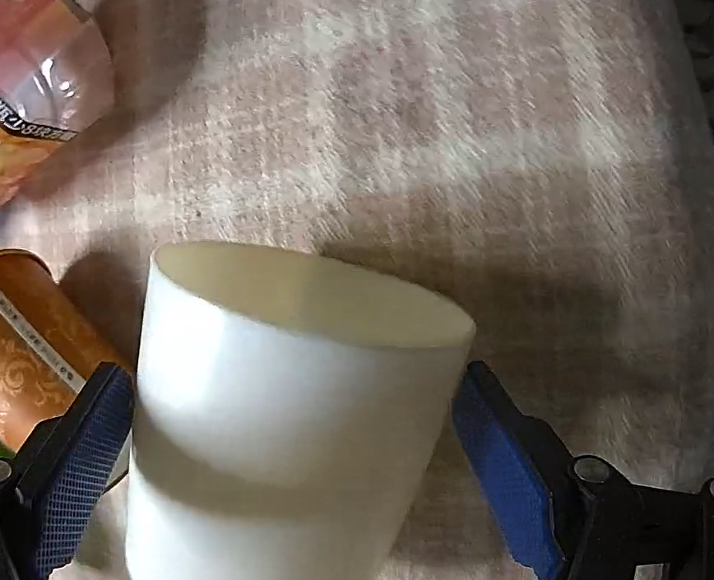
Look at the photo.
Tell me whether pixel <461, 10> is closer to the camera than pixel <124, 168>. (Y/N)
Y
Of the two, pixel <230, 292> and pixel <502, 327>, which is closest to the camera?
pixel <230, 292>
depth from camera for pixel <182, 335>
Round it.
8 centimetres
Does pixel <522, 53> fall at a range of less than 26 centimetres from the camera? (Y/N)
Y
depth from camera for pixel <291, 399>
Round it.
8 centimetres
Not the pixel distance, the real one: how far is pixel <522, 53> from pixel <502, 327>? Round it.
8 centimetres
